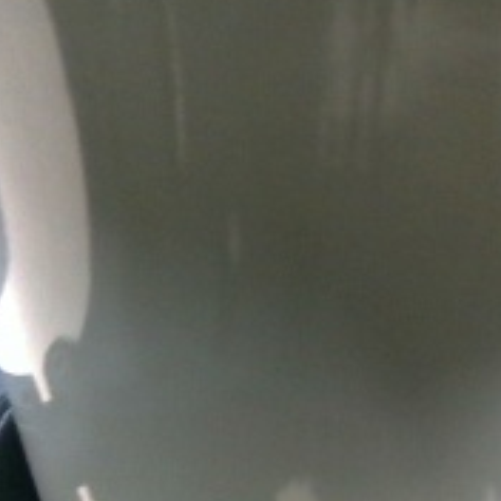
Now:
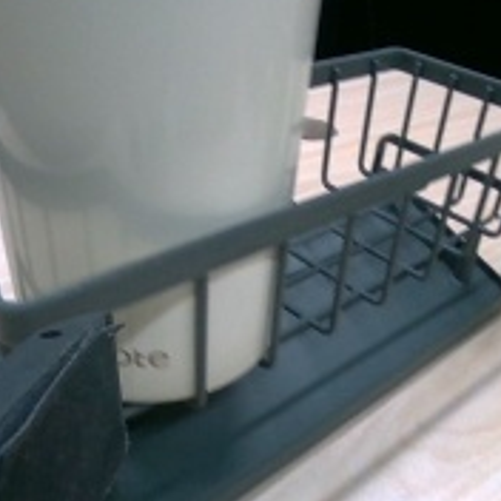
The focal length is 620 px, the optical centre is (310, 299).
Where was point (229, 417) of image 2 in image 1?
out of view
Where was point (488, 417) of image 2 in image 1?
out of view
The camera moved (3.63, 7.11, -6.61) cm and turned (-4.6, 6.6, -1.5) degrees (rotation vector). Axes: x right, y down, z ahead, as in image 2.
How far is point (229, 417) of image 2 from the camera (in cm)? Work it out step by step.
In image 1: out of view, so can't triangulate
Depth ≈ 20.8 cm
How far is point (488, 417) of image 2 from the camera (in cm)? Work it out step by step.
In image 1: out of view, so can't triangulate
Depth ≈ 24.7 cm
